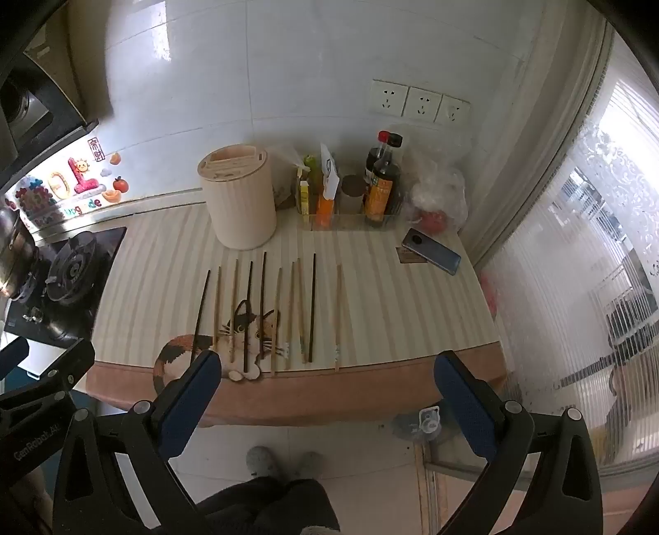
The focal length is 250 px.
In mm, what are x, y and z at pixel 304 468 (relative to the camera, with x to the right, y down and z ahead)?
(-101, 765, 811)

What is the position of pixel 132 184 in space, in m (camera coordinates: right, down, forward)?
(-0.540, -0.259, 0.502)

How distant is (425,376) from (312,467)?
74.6 cm

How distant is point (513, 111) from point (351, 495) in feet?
4.62

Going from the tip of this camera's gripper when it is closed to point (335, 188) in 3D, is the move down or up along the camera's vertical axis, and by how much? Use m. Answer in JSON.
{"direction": "up", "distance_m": 0.208}

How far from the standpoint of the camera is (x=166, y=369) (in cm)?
37.9

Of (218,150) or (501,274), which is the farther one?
(501,274)

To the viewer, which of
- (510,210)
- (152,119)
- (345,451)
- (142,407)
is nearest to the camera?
(142,407)

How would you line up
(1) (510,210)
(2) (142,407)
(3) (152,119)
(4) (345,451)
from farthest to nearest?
(4) (345,451) → (1) (510,210) → (3) (152,119) → (2) (142,407)

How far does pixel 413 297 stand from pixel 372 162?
0.31 m

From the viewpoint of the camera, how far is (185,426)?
0.237ft

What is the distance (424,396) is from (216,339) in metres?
0.39

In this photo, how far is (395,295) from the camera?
50.4 centimetres

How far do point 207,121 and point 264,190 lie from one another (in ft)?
0.75

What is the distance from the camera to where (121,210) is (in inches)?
21.47

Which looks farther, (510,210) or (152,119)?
(510,210)

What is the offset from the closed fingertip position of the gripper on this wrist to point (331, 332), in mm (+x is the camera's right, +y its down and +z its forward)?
(2, 60, 323)

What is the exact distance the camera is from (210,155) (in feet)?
1.36

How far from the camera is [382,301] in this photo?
19.49 inches

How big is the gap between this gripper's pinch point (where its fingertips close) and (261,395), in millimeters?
319

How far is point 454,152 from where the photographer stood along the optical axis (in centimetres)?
54.1

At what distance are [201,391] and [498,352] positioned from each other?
22.43 inches

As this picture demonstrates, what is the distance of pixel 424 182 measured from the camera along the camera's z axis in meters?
0.50

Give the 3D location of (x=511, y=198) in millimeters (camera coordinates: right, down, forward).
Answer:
(444, -199, 481)

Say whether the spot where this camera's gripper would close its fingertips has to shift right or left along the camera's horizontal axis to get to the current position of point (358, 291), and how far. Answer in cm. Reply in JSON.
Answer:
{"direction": "right", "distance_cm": 5.5}

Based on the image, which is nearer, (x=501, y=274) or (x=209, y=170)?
(x=209, y=170)

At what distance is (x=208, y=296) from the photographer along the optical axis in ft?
1.53
